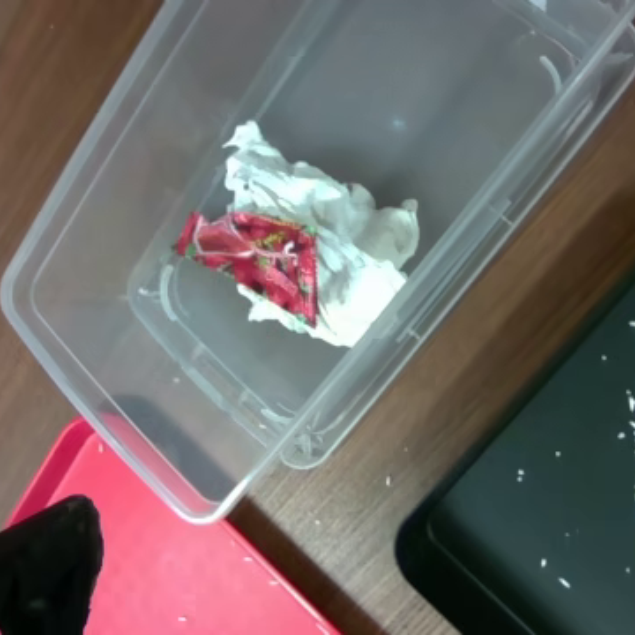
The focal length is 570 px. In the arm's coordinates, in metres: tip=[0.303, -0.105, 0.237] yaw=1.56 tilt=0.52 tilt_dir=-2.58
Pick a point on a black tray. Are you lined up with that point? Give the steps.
Black tray: at (494, 522)
Spot straight below the gripper: (503, 378)
Error right in the image ~ -0.005 m
Error up in the image ~ -0.084 m
Image right, in the arm's axes = (cos(yaw), sin(yaw)) = (cos(1.56), sin(1.56)) = (0.011, 1.000)
Image up, in the arm's axes = (-sin(yaw), cos(yaw)) = (-1.000, 0.011)
Move = error right * image right + error up * image up = -0.005 * (0.011, 1.000) + (-0.084) * (-1.000, 0.011) = (0.084, -0.006) m
New position = tip + move = (0.303, -0.105) + (0.084, -0.006) = (0.387, -0.111) m
Distance to move = sqrt(0.084**2 + (-0.006)**2) = 0.084 m
Lined up (within 0.02 m)? 0.084 >= 0.02, so no
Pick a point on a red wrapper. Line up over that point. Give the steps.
Red wrapper: at (260, 247)
Spot straight below the gripper: (503, 378)
Error right in the image ~ -0.135 m
Error up in the image ~ 0.075 m
Image right, in the arm's axes = (cos(yaw), sin(yaw)) = (cos(1.56), sin(1.56)) = (0.011, 1.000)
Image up, in the arm's axes = (-sin(yaw), cos(yaw)) = (-1.000, 0.011)
Move = error right * image right + error up * image up = -0.135 * (0.011, 1.000) + 0.075 * (-1.000, 0.011) = (-0.076, -0.134) m
New position = tip + move = (0.303, -0.105) + (-0.076, -0.134) = (0.227, -0.239) m
Distance to move = sqrt((-0.076)**2 + (-0.134)**2) = 0.154 m
Lined up to begin with (within 0.02 m)? 0.154 >= 0.02, so no
